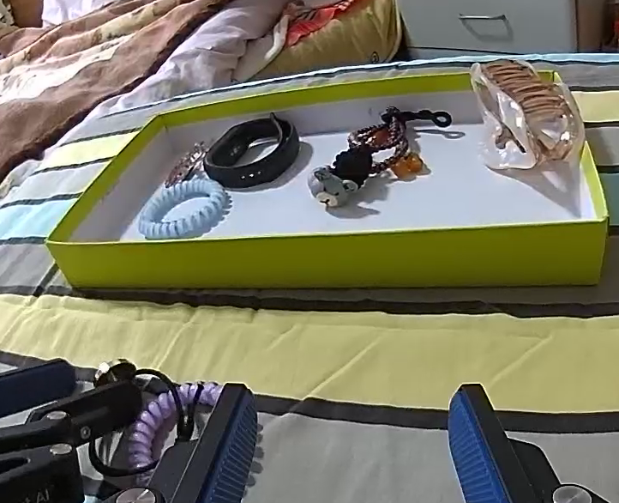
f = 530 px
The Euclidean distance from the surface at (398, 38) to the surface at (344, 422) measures 105 centimeters.
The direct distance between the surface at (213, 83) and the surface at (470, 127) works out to 56 centimeters.
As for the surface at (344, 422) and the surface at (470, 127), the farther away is the surface at (470, 127).
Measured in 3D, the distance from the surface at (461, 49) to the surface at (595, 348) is 98 centimeters.
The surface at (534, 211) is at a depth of 23 centimeters.
